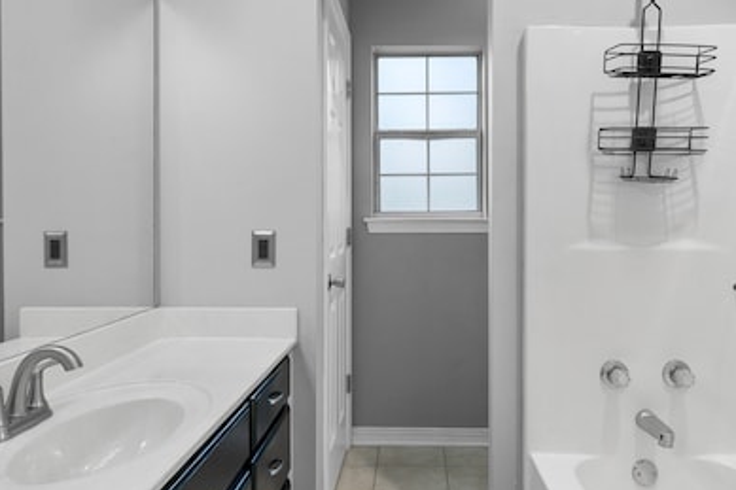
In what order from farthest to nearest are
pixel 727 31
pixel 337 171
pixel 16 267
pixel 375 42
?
pixel 375 42 > pixel 337 171 > pixel 727 31 > pixel 16 267

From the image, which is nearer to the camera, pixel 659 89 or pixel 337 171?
pixel 659 89

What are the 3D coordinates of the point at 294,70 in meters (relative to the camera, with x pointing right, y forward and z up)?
(-0.26, 1.86, 0.64)

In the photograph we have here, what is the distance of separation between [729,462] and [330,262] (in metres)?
1.56

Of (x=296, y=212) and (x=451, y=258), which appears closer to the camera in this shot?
(x=296, y=212)

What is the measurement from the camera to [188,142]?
1.93m

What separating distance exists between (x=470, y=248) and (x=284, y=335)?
4.25 feet

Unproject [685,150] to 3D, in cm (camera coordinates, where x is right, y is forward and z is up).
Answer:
(106, 163, 32)

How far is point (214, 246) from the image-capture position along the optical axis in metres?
1.95

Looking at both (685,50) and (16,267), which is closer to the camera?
(16,267)

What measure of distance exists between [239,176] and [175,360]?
66cm

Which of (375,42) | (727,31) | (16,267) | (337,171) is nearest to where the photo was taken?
(16,267)

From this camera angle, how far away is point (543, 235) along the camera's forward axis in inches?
68.5

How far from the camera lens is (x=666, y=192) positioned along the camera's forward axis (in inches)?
66.2

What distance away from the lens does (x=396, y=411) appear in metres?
2.95

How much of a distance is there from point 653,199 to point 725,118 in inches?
14.2

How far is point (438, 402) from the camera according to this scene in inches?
115

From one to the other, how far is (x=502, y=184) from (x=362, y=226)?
1.15 m

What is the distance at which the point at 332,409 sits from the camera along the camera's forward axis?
2317mm

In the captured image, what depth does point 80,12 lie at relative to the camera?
153 centimetres

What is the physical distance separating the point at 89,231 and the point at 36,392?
0.53m

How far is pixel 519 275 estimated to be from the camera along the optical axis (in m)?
1.87

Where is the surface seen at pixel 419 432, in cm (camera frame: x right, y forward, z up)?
(30, 294, -103)
